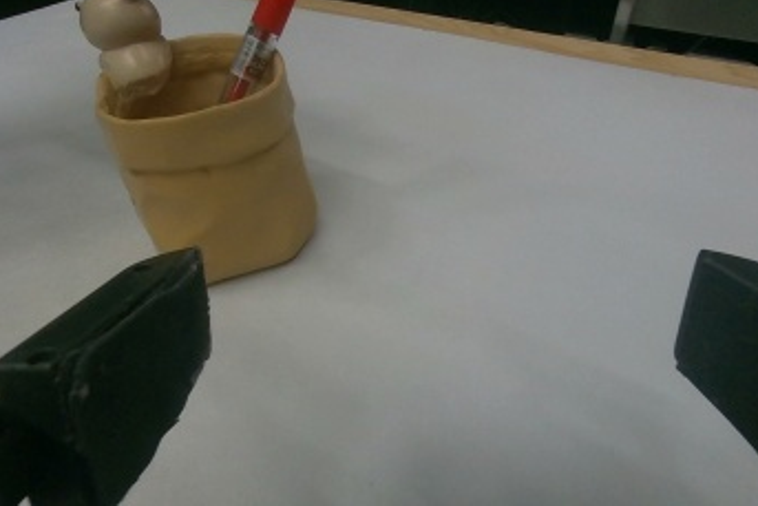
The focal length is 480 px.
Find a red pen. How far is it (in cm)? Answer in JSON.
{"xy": [270, 14], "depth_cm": 17.3}
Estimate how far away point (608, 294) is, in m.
0.189
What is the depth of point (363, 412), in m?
0.156
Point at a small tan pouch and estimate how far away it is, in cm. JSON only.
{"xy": [208, 155], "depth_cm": 15.7}
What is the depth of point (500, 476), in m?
0.140
